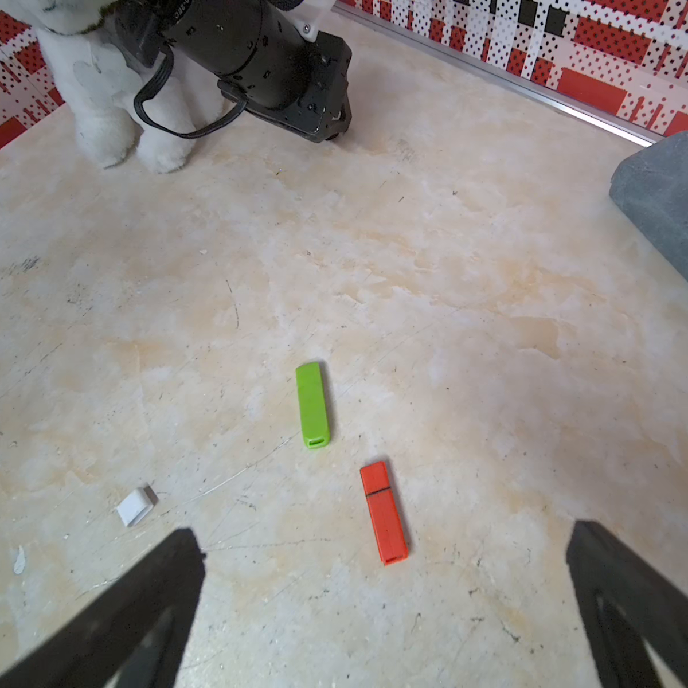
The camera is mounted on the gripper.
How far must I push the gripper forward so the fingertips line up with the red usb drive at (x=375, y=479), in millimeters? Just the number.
124
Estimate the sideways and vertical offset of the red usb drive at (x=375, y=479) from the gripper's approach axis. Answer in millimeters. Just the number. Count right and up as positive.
(-5, -101)
